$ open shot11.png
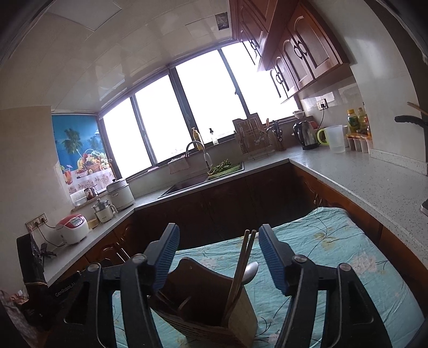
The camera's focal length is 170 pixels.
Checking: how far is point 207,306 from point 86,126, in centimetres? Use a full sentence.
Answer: Going straight from point 207,306 to point 86,126 covers 237 centimetres.
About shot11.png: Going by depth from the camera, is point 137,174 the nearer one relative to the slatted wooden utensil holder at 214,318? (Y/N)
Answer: N
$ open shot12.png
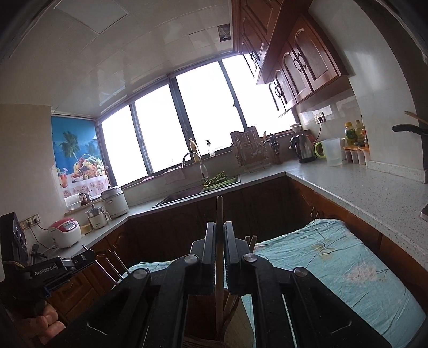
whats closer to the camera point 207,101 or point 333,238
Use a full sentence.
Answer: Of point 207,101 and point 333,238, the camera is closer to point 333,238.
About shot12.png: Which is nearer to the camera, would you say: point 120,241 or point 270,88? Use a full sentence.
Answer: Of the two, point 120,241 and point 270,88, the one nearest the camera is point 120,241.
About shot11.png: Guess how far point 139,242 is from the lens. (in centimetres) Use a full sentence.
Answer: Relative to the camera, point 139,242 sits at a depth of 125 centimetres.
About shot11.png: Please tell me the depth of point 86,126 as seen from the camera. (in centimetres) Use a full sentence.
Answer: Point 86,126 lies at roughly 155 centimetres from the camera.
